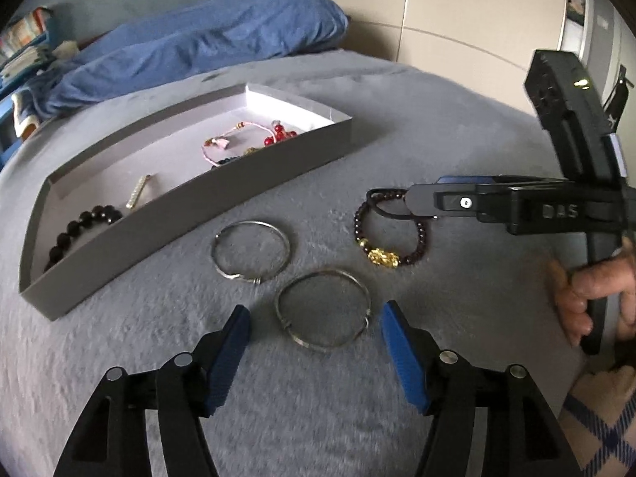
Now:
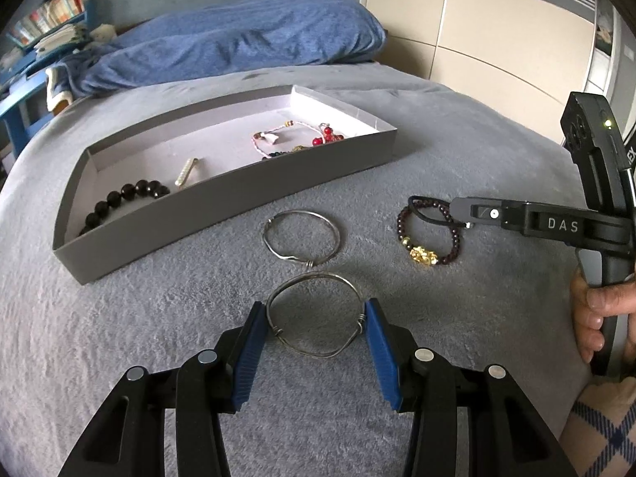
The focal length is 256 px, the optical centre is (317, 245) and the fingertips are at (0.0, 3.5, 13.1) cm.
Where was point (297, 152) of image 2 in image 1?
[247, 155]
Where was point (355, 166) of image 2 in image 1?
[311, 162]
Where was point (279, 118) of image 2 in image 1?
[233, 120]
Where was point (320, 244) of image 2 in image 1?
[270, 257]
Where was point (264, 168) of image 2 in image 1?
[214, 177]
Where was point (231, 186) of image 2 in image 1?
[182, 201]
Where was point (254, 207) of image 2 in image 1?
[204, 221]
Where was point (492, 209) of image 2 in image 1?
[462, 197]
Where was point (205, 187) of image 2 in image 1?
[157, 205]
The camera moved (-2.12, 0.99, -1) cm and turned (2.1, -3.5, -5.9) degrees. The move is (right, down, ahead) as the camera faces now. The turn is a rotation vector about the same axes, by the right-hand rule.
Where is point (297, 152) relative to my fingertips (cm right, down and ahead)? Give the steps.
Match in image 1: (247, 155)
Lens distortion: too large to triangulate
Estimated depth ≈ 16.2 cm
Right of the camera ≈ -1.3 cm
Down from the camera ≈ -6.2 cm
Offset = (right, down, depth) − fingertips = (-1.3, -6.2, 16.2) − (0.0, 3.5, 13.1) = (-1.3, -9.7, 3.1) cm
Is that point where the fingertips would close? no
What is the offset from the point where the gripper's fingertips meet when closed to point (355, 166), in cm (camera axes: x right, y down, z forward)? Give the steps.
Match in image 1: (311, 162)
Lens distortion: too large to triangulate
Estimated depth ≈ 21.0 cm
Right of the camera ≈ 3.3 cm
Down from the camera ≈ -6.7 cm
Offset = (right, down, depth) − fingertips = (3.3, -6.7, 21.0) − (0.0, 3.5, 13.1) = (3.3, -10.2, 7.9) cm
Is that point where the fingertips would close? no
